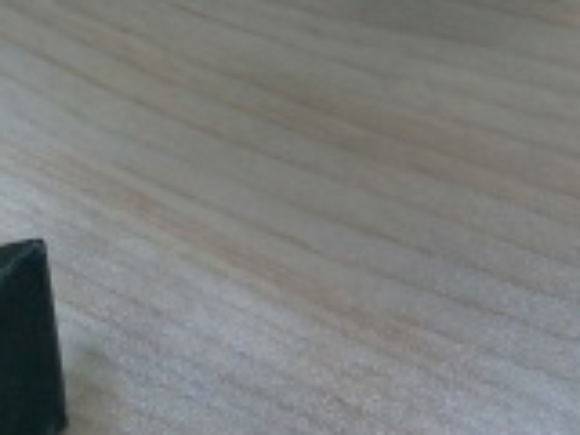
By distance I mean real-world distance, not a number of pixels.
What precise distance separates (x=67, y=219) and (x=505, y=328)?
0.060 metres

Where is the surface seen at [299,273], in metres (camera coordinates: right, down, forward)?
(0.001, 0.007, 0.102)

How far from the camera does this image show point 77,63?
12.1cm

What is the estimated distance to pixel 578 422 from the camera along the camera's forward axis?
90 mm

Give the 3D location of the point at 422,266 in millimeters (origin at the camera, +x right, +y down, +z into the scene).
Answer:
(17, 6, 101)

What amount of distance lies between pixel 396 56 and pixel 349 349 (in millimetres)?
46

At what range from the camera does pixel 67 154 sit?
0.114 metres

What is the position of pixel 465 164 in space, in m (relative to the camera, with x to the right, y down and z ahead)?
(0.025, -0.007, 0.108)

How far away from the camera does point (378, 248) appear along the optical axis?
103 millimetres

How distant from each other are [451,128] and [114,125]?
4.8 centimetres

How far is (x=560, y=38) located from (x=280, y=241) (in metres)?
0.054

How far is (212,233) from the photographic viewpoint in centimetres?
10.6

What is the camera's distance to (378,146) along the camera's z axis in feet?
0.362

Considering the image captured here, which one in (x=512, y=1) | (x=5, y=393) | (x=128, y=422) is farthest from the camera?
(x=512, y=1)

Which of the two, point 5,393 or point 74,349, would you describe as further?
point 74,349

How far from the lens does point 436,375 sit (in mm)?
94

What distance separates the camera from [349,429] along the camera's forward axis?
0.092 metres

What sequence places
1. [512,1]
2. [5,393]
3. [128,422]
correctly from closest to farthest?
[5,393]
[128,422]
[512,1]

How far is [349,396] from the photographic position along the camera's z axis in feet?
0.309

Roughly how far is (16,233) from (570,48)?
3.31 inches

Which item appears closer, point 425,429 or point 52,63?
point 425,429

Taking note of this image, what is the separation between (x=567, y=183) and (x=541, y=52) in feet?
0.075

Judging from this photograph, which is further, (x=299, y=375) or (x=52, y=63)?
(x=52, y=63)
